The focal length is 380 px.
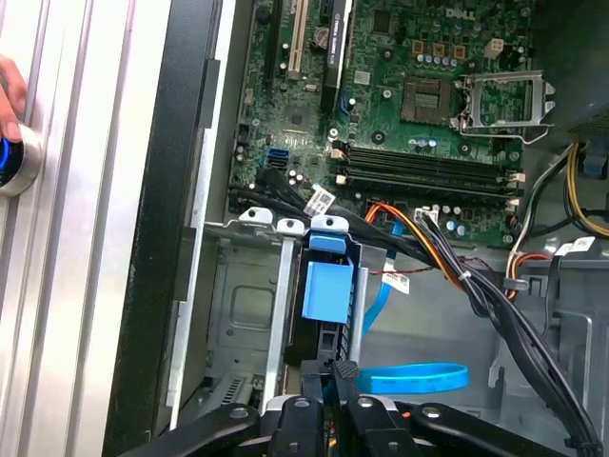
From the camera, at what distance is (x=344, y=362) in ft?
0.533

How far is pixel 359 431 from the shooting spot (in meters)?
0.094

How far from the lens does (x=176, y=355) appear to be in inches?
6.32

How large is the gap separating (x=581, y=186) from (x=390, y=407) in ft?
1.075

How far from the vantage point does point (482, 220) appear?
318mm

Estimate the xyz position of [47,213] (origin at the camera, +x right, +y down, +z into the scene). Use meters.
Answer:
(-0.228, -0.017, 0.333)

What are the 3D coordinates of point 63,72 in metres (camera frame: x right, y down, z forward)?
(-0.220, -0.147, 0.343)

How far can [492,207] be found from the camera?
1.046 ft

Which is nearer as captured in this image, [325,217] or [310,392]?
[310,392]

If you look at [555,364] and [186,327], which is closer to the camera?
[186,327]

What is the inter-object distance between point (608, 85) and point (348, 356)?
0.247 meters

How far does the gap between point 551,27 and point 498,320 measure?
255 mm

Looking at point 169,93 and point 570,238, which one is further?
point 570,238

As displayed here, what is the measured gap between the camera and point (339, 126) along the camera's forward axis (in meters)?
0.322

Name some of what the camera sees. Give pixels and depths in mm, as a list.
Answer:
- disk [327, 295]: 173 mm
- green motherboard [420, 85]: 325 mm

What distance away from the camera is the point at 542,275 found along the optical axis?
268mm

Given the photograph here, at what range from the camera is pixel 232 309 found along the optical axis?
324mm

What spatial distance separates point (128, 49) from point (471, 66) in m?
0.310
